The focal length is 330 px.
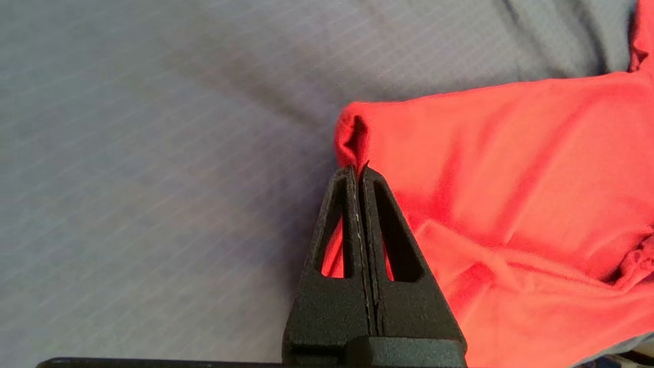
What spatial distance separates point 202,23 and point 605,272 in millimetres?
382

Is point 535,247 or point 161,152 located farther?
point 535,247

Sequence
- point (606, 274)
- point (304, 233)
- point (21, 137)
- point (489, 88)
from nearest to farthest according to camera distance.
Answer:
point (21, 137), point (304, 233), point (489, 88), point (606, 274)

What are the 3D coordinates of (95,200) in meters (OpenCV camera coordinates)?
(-0.099, 0.005, 0.140)

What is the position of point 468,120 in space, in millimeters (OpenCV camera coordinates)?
(93, -46, 219)

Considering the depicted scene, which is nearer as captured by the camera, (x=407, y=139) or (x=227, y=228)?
(x=227, y=228)

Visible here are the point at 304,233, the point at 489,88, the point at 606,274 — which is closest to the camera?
the point at 304,233

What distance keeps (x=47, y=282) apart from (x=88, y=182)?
0.043 m

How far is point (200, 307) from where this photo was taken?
0.161 m

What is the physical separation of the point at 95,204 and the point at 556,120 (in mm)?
310

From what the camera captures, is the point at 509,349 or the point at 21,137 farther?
the point at 509,349

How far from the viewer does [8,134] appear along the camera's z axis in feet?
0.416

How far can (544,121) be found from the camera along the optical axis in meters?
0.255

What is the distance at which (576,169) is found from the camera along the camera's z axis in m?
0.277

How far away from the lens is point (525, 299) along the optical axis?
250 millimetres

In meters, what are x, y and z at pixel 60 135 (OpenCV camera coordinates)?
(-0.109, -0.022, 0.134)

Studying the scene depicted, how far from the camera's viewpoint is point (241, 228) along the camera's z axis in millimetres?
168

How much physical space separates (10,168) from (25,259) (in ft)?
0.120

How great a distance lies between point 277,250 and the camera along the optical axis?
7.00 inches

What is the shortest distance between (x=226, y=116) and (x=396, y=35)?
0.118m

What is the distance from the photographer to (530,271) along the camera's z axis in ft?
0.814

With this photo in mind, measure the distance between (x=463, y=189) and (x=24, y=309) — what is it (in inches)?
9.15

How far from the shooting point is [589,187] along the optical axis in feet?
0.940
